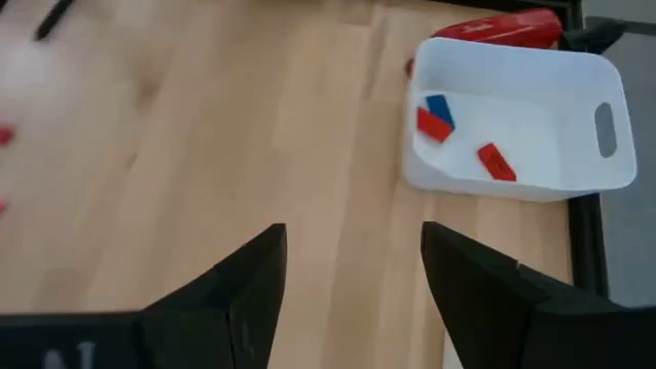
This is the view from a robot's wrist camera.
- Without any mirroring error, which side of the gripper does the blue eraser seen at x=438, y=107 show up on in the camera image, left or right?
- Right.
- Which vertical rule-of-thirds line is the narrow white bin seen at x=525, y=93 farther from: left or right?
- Left.
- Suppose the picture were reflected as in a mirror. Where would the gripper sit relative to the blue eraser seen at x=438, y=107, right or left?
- Right.
